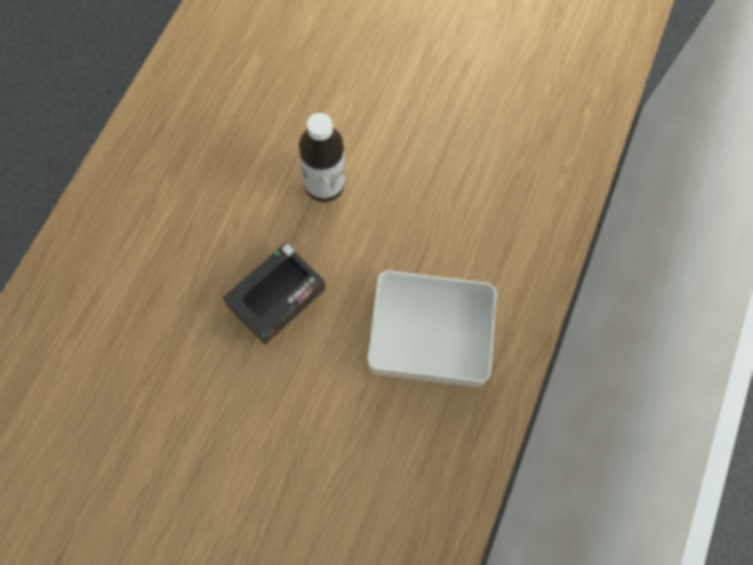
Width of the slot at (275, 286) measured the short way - 0.038m
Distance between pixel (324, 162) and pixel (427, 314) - 0.243m
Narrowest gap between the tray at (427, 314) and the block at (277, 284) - 0.069m
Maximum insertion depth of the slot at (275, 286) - 0.033m
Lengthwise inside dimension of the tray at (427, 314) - 0.152m
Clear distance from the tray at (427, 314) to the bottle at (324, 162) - 0.137m
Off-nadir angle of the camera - 19 degrees
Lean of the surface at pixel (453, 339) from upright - 90 degrees
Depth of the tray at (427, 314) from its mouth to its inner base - 0.032m
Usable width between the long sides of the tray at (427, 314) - 0.129m
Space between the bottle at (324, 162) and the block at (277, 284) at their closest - 0.086m
